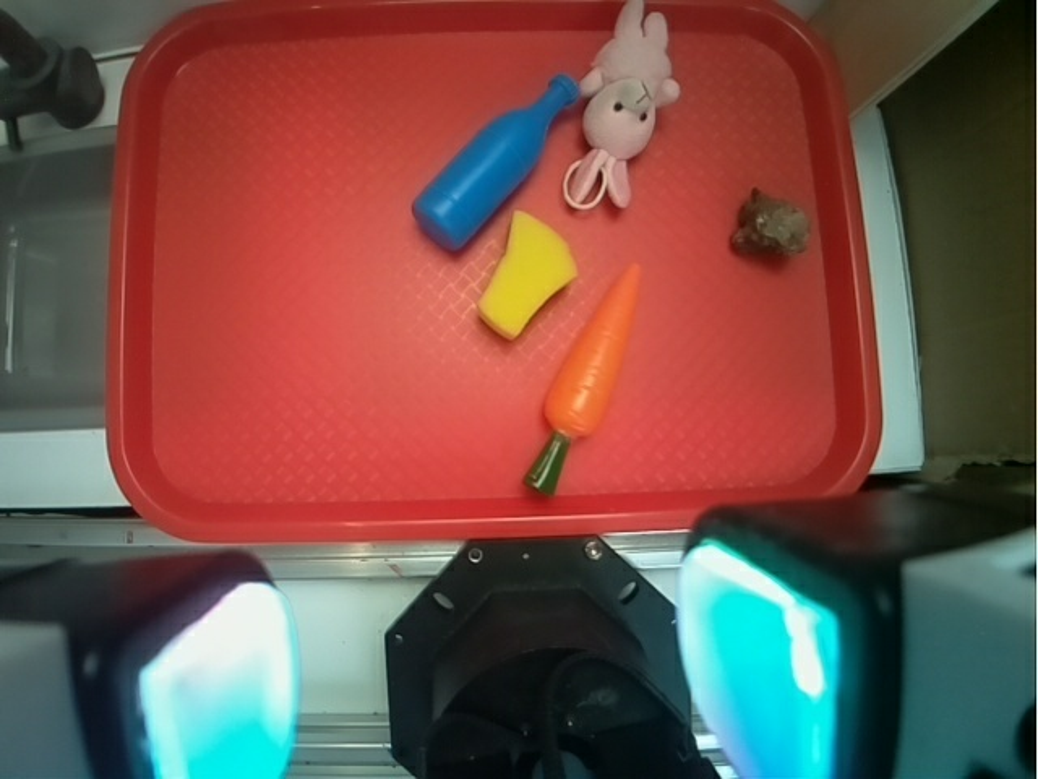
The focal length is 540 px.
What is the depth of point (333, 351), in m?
0.286
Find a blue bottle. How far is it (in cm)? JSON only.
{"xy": [485, 167], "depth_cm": 26.7}
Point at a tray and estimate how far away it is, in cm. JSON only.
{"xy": [292, 408], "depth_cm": 28.4}
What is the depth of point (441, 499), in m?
0.283
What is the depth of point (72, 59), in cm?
27.9
